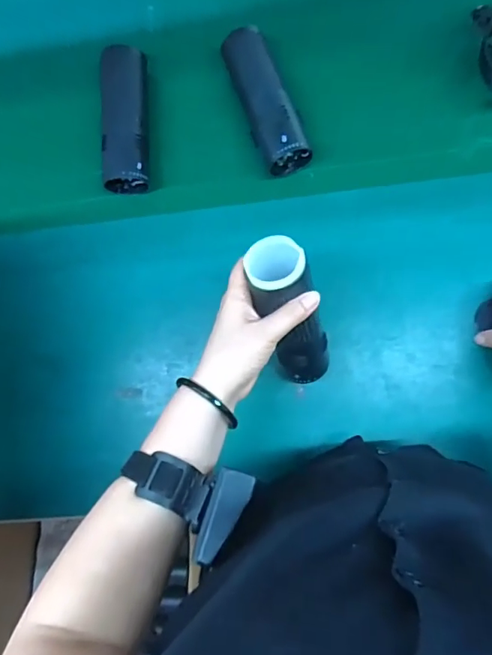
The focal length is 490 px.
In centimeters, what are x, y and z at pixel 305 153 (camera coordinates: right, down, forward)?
(6.7, -19.7, 55.4)

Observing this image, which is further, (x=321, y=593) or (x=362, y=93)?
(x=362, y=93)

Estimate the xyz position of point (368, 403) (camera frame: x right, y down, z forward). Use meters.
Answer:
(0.135, 0.084, 0.540)

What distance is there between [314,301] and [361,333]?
0.513ft

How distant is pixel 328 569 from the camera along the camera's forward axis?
0.731 ft

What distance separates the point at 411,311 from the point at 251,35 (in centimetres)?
36.3

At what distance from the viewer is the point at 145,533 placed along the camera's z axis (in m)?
0.341

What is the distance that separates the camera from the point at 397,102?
0.665 meters

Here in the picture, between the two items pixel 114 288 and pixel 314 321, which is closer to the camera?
pixel 314 321

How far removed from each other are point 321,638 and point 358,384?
38.1 centimetres

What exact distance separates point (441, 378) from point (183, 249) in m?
0.326

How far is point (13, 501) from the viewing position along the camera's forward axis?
586 millimetres

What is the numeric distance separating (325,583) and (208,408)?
0.194 meters

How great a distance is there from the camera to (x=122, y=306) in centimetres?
59.6

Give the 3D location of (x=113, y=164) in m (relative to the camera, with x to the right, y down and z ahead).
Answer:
(-0.154, -0.190, 0.570)

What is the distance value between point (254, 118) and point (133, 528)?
436 mm

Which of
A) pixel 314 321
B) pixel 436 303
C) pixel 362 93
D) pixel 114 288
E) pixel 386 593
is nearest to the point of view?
pixel 386 593

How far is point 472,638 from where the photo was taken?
0.174 m

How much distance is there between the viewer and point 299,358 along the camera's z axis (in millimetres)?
489

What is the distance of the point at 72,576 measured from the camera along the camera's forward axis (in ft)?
1.047

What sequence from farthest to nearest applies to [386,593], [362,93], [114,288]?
1. [362,93]
2. [114,288]
3. [386,593]

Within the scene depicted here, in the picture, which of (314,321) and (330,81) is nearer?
(314,321)

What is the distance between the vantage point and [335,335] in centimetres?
55.2
